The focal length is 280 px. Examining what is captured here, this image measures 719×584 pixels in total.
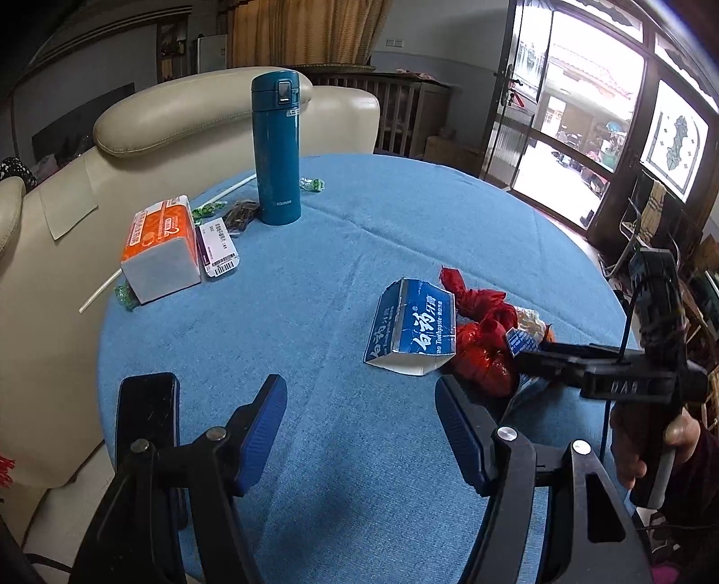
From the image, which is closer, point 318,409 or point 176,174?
point 318,409

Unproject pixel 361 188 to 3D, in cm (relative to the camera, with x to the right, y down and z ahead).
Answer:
(0.6, -22.8, 49.2)

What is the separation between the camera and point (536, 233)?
0.474 meters

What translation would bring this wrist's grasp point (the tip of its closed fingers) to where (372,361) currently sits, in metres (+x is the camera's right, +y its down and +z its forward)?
(0.013, 0.012, 0.115)

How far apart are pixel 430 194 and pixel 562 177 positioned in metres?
2.546

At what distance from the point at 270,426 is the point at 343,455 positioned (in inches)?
4.93

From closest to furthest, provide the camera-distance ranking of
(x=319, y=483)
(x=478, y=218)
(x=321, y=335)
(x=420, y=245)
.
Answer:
(x=319, y=483) → (x=321, y=335) → (x=420, y=245) → (x=478, y=218)

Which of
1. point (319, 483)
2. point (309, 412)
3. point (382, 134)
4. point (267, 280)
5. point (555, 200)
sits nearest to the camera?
point (319, 483)

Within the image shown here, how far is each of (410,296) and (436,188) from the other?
395 millimetres

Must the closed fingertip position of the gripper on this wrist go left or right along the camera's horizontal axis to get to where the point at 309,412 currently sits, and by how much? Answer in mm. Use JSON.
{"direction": "left", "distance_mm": 40}

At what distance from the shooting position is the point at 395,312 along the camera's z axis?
0.251 m

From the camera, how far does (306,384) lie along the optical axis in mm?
230

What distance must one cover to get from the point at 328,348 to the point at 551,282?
1.194 feet

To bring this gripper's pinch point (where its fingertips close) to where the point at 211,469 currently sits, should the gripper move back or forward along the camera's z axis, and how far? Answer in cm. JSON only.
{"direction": "back", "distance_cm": 7.3}

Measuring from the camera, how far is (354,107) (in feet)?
2.291

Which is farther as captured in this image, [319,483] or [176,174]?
[176,174]

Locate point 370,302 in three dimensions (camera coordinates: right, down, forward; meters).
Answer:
(0.013, -0.007, 0.300)

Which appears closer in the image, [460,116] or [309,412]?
[309,412]

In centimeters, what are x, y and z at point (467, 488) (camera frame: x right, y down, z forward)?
(8.8, 14.5, 17.5)

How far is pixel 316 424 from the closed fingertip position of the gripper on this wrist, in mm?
101

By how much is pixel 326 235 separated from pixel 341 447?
280 millimetres

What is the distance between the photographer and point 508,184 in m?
1.996

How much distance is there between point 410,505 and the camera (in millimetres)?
167

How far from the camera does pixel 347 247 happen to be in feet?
1.193

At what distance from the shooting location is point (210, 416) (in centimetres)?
19.8

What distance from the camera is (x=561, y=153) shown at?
5.837 feet

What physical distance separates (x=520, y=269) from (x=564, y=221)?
2522 mm
